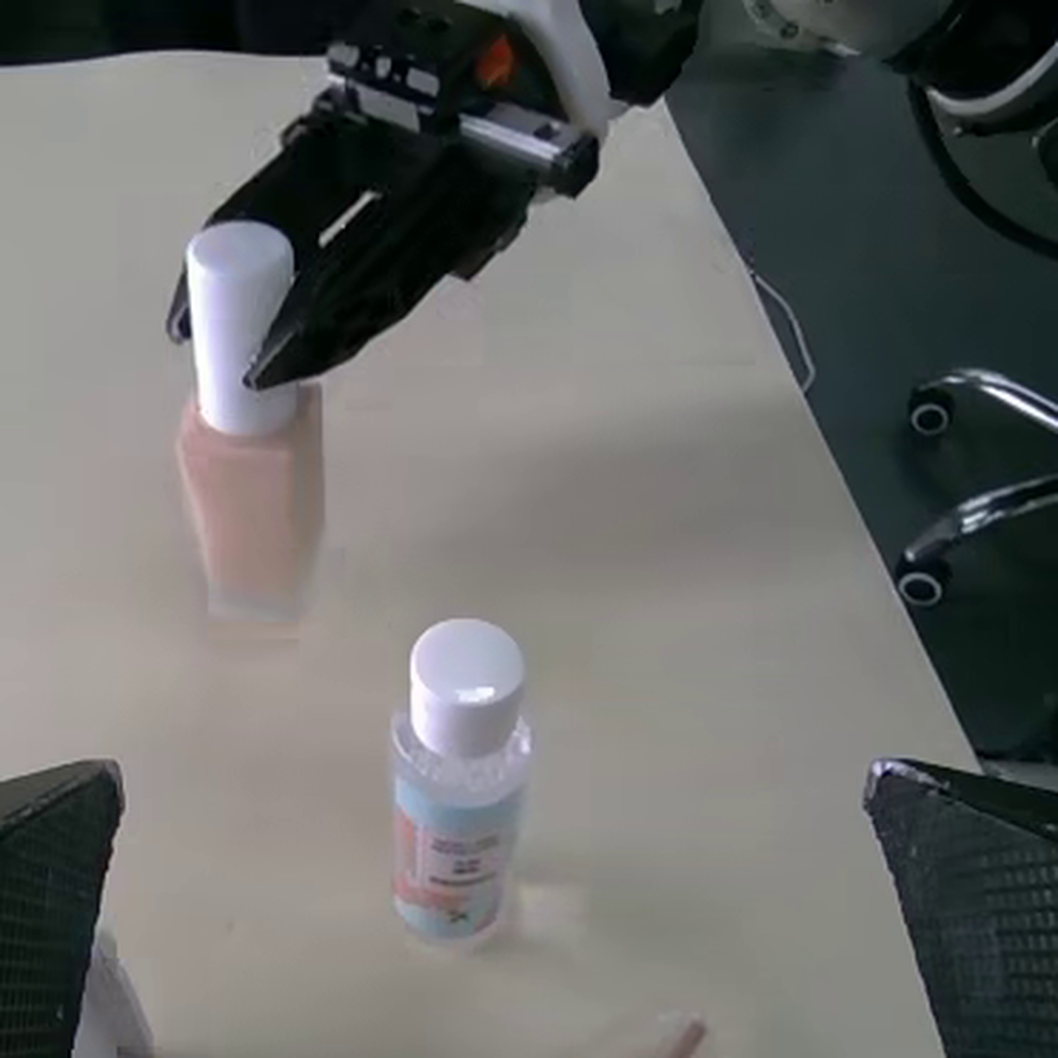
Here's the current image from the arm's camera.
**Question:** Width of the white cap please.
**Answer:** 22 mm.

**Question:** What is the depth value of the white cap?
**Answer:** 220 mm.

